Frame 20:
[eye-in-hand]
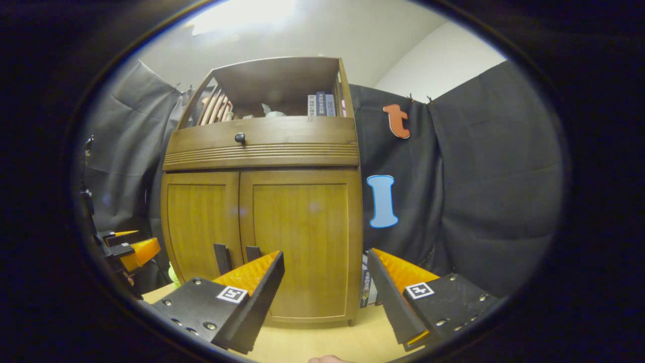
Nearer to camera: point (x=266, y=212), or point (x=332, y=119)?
The nearer to the camera, of point (x=266, y=212) and point (x=332, y=119), is point (x=266, y=212).
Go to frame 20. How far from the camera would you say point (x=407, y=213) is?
The camera is separated from point (x=407, y=213) by 802 millimeters.
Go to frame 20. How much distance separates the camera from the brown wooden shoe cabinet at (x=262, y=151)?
The distance from the camera to the brown wooden shoe cabinet at (x=262, y=151) is 395 millimeters.
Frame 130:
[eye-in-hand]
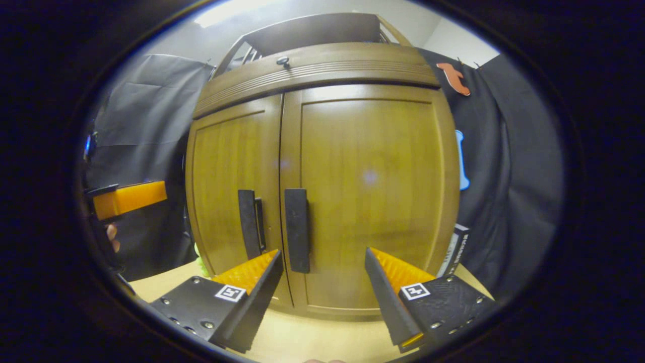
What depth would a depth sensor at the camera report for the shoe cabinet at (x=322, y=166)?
The range from the camera to the shoe cabinet at (x=322, y=166) is 228 millimeters.
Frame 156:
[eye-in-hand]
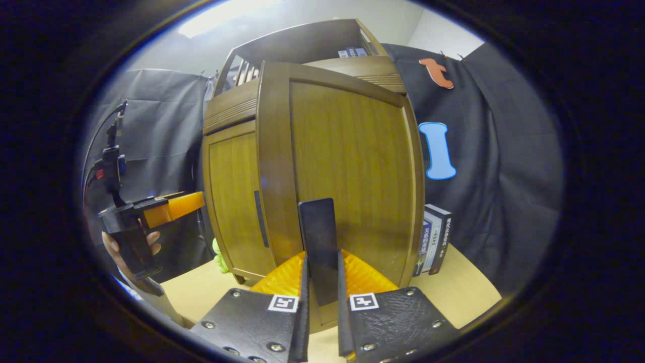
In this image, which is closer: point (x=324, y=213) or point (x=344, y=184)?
The nearer to the camera, of point (x=324, y=213) and point (x=344, y=184), is point (x=324, y=213).
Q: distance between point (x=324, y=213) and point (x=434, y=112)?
In the real scene, point (x=324, y=213) and point (x=434, y=112) are separated by 827 millimeters, point to point.
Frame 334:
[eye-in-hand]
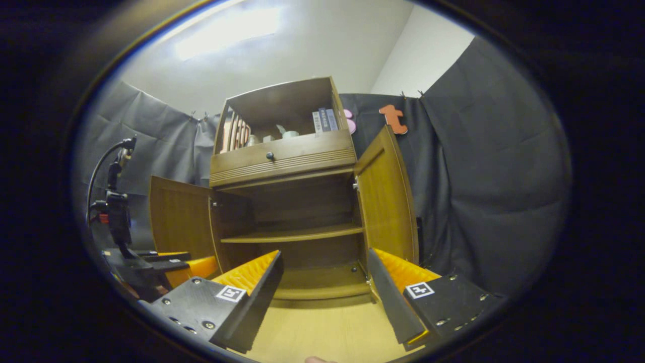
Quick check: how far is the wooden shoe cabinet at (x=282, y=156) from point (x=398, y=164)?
The wooden shoe cabinet at (x=282, y=156) and point (x=398, y=164) are 390 millimeters apart.
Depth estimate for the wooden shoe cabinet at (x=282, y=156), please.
The wooden shoe cabinet at (x=282, y=156) is at a depth of 519 millimeters.
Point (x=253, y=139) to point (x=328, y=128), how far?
The 3D distance between point (x=253, y=139) and point (x=328, y=128) comes to 398 millimeters.
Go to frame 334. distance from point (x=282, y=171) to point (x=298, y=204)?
The vector from point (x=282, y=171) to point (x=298, y=204) has a length of 353 millimeters.
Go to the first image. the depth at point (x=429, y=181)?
Seen from the camera, point (x=429, y=181) lies at a depth of 822 millimeters.
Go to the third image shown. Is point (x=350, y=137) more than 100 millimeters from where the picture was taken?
yes
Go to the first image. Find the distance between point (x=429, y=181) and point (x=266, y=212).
Straight-line distance, point (x=429, y=181) to point (x=266, y=212): 911 millimeters.
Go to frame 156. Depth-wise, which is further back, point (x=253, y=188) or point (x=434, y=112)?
Out of point (x=253, y=188) and point (x=434, y=112), the one further from the camera is point (x=434, y=112).
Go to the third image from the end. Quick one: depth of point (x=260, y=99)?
The distance from the camera to point (x=260, y=99) is 239 millimeters.
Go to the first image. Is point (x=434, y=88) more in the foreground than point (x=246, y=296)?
no
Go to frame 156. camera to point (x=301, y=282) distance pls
From where the picture was taken, point (x=301, y=282) is about 85 millimeters away.
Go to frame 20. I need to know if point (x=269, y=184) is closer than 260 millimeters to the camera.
no
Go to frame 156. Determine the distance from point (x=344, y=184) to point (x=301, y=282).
Between point (x=344, y=184) and point (x=301, y=282), the distance is 128 millimeters.
